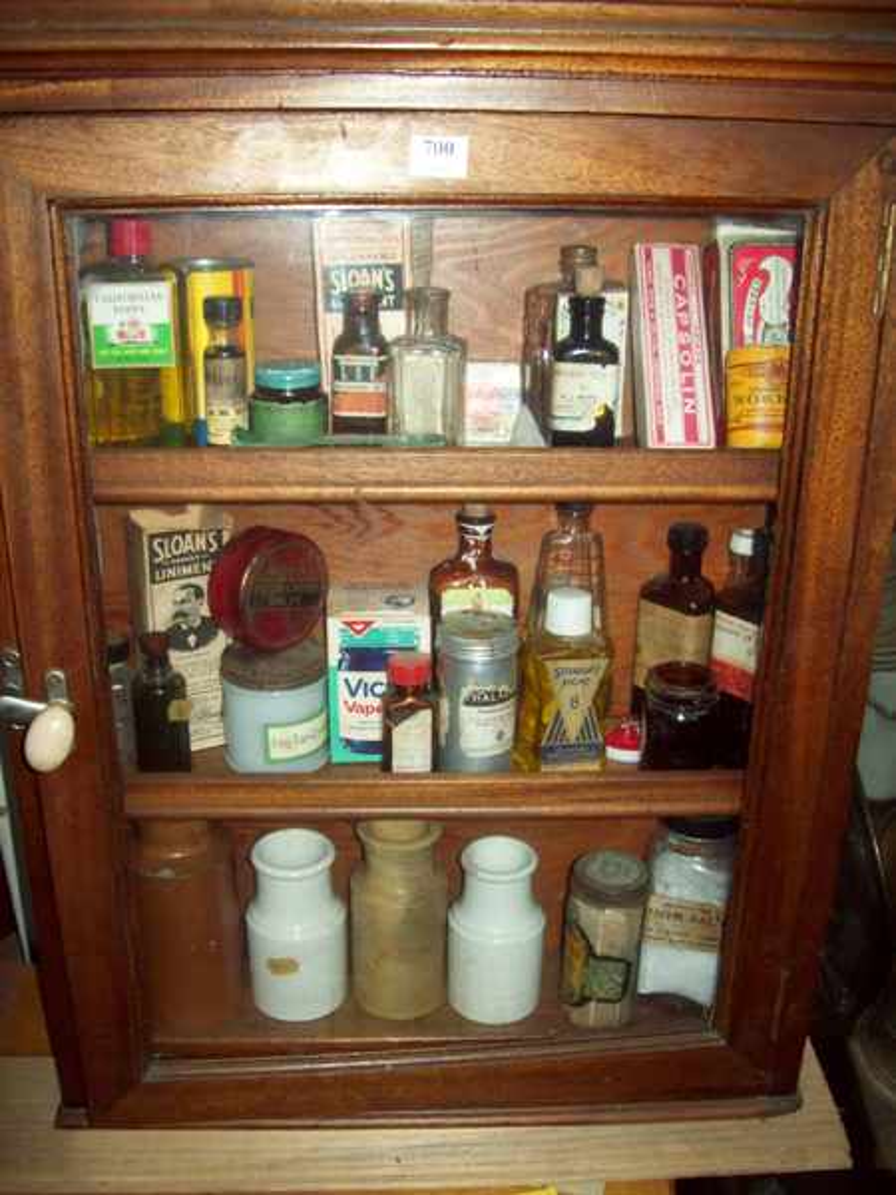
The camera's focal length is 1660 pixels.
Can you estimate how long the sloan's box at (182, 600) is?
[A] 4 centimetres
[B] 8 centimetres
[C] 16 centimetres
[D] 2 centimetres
C
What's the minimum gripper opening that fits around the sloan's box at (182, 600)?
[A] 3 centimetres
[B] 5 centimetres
B
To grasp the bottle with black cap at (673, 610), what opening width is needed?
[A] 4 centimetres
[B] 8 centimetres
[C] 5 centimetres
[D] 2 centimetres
C
